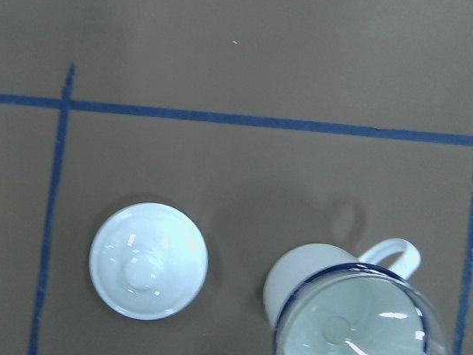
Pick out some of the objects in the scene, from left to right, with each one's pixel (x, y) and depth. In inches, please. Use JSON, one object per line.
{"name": "white saucer", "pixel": [148, 261], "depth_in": 14.3}
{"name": "white mug", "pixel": [301, 263], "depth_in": 13.4}

